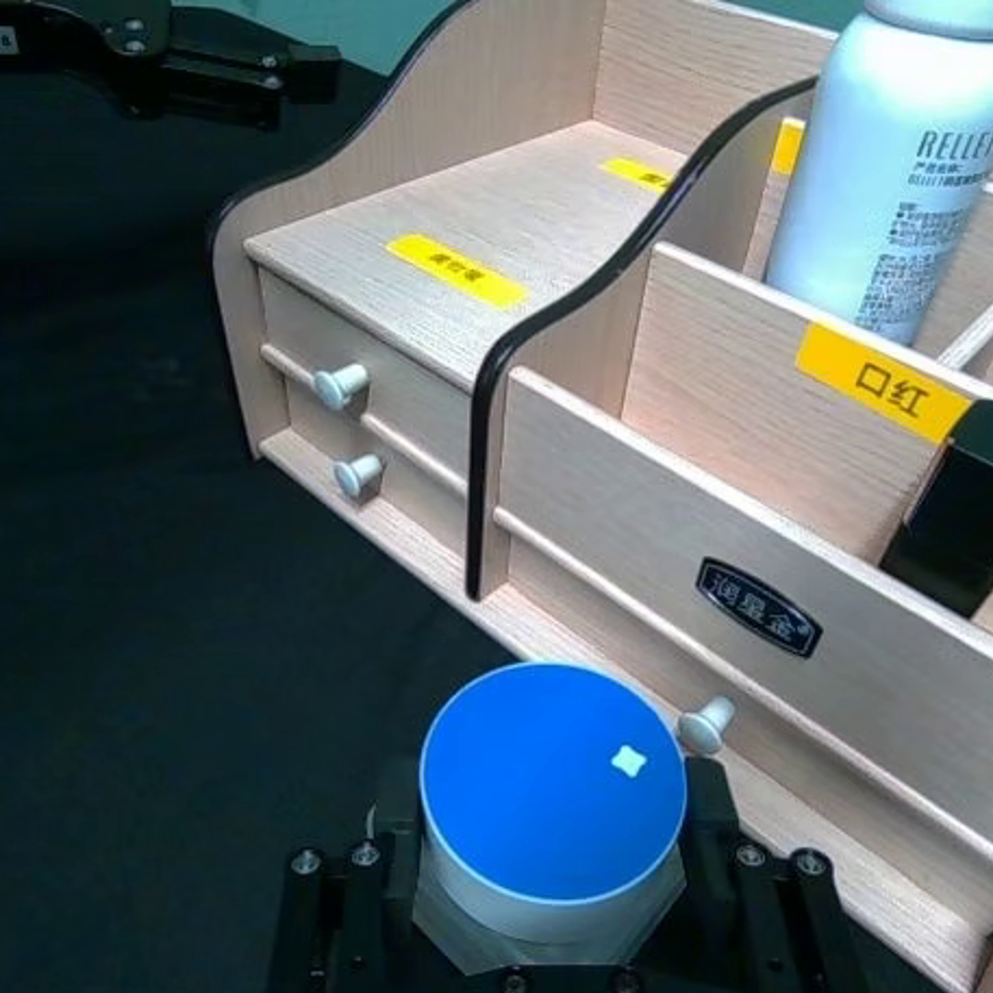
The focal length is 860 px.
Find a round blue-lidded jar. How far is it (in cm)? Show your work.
Position in the image: (555, 794)
Edges: (552, 663), (552, 941)
Apparent size = 941 − 663 = 278 px
Real size ≈ 4.8 cm
Depth = focal length × real size / apparent size = 860 × 4.8 / 278 = 14.8 cm
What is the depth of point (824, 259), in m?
0.211
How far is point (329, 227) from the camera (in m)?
0.272
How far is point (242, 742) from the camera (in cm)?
23.1
